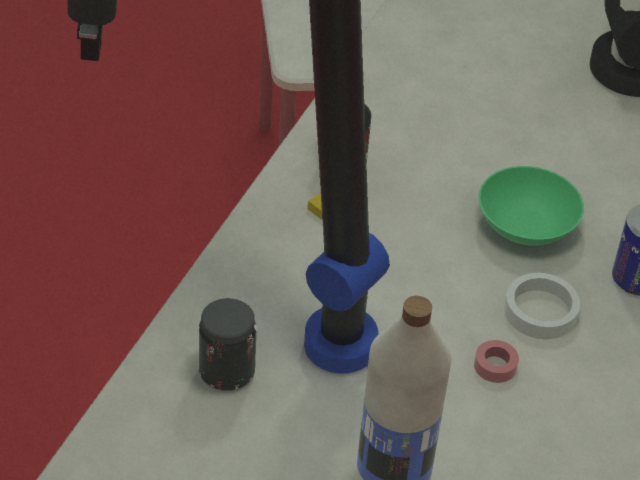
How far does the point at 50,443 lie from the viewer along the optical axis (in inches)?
110.81

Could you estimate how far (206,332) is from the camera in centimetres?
184.3

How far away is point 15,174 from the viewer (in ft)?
10.856

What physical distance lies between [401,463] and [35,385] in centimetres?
134.4

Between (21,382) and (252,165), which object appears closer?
(21,382)

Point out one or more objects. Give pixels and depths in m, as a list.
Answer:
- bowl (530,204): 2.163 m
- jar (227,344): 1.843 m

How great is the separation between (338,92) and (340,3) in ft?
0.365

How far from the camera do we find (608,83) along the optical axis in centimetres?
235.0

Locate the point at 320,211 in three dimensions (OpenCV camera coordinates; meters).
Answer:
(0.001, -0.039, 2.117)

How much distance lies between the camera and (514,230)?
2.126 m

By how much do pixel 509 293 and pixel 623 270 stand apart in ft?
0.518

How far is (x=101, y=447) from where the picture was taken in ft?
6.018

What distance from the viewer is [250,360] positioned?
1881 mm

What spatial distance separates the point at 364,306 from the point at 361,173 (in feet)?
0.704

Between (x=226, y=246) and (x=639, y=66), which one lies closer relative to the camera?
(x=226, y=246)

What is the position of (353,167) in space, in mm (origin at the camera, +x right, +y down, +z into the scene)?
(37, -81, 1730)

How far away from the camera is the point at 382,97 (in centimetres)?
231.7

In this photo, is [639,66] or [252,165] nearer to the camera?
[639,66]
